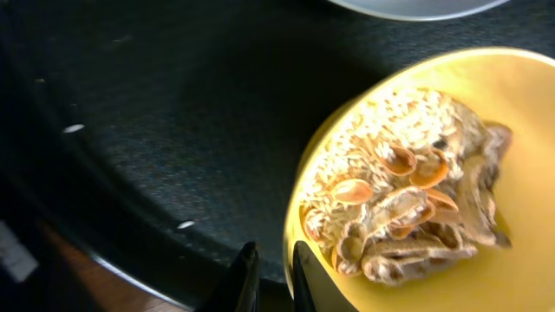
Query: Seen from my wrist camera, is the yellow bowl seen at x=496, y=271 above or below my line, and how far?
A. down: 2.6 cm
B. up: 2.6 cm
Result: A.
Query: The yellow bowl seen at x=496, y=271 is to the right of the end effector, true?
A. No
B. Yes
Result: B.
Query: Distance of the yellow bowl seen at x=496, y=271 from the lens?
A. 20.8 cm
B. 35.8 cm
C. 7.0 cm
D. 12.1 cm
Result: D.
